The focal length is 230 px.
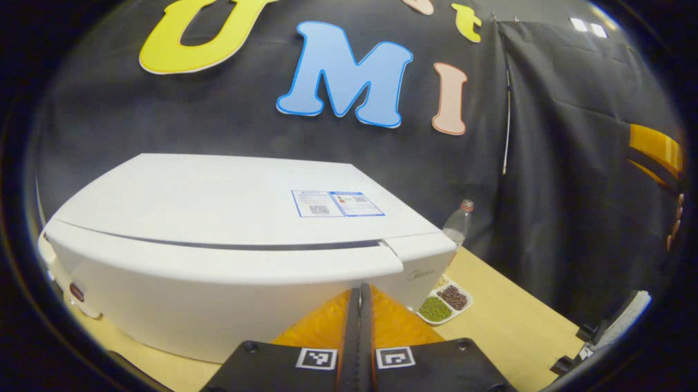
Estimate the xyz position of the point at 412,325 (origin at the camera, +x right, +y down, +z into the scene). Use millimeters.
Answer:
(31, 75, 90)

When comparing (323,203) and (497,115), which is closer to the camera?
(323,203)

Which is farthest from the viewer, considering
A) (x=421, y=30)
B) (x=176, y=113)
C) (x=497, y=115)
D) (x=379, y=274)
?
(x=497, y=115)

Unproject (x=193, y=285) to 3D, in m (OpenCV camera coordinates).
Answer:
(-0.102, 0.067, 0.107)

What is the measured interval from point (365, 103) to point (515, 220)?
0.877m

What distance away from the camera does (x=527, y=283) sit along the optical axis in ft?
2.391

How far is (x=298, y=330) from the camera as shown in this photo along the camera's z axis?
3.50 inches

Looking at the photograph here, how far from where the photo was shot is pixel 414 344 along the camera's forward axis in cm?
7.4

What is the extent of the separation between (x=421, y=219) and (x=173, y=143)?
519 millimetres

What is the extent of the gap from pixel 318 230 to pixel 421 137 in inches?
23.60

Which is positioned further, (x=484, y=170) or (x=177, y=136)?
(x=484, y=170)

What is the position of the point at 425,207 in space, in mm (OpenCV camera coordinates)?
(273, 48, 757)

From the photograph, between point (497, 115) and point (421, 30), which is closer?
point (421, 30)

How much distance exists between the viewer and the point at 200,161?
28.8 cm

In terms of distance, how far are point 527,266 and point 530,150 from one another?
2.062 ft

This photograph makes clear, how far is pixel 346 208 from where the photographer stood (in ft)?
0.776

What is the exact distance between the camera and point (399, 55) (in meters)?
0.534

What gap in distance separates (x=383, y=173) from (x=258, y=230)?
522 mm

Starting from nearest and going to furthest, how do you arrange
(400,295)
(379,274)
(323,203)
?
(379,274)
(400,295)
(323,203)

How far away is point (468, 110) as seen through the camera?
0.722 metres

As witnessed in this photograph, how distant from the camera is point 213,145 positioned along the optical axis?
0.421 meters

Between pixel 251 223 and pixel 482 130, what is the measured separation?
0.956m

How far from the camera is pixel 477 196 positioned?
2.793 ft
